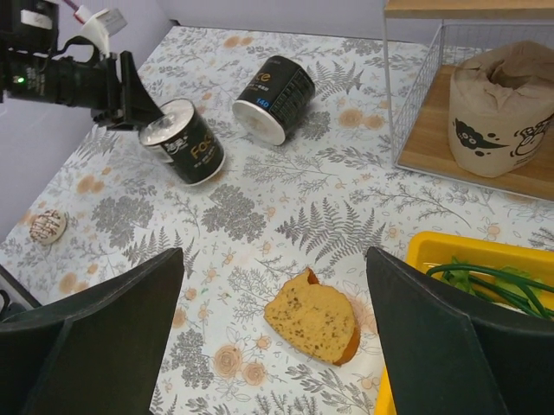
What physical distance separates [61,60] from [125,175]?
28.7cm

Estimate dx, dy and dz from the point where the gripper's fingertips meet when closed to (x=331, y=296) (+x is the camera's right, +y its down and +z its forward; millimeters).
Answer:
(67, 86, 266)

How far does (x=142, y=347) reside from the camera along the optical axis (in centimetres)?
10.3

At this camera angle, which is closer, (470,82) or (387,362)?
(387,362)

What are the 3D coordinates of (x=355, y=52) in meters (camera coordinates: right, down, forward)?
(0.144, -0.293, 0.623)

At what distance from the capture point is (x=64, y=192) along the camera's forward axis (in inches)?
28.88

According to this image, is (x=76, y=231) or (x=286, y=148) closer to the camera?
(x=286, y=148)

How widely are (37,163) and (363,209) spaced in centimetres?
72.8

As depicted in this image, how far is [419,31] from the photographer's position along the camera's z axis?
22.69 inches

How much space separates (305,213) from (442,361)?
1.403 feet

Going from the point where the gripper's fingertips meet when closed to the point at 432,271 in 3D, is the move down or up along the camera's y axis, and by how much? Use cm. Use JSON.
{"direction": "down", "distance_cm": 4.3}

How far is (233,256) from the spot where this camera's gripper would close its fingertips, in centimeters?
37.6

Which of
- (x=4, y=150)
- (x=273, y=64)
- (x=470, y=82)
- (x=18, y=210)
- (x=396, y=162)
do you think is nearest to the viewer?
(x=470, y=82)

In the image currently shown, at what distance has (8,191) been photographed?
0.729 metres

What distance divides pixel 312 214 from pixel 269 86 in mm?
205

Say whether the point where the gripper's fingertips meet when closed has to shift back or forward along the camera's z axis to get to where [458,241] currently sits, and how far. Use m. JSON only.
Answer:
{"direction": "forward", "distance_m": 0.207}

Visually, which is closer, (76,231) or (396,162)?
(396,162)

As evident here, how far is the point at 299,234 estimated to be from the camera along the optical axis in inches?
19.45

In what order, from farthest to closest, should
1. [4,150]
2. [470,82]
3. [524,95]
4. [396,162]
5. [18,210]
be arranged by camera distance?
[18,210]
[4,150]
[396,162]
[470,82]
[524,95]

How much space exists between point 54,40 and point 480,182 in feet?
1.820

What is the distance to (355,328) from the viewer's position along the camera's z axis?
1.289 feet

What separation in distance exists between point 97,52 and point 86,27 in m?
0.032

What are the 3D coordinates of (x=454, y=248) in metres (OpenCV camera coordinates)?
(0.189, 0.040, 0.362)

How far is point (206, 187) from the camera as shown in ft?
1.960

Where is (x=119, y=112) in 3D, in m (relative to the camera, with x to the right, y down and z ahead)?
(-0.217, -0.136, 0.466)

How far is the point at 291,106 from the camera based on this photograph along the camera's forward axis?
1.723ft

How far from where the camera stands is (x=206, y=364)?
0.455m
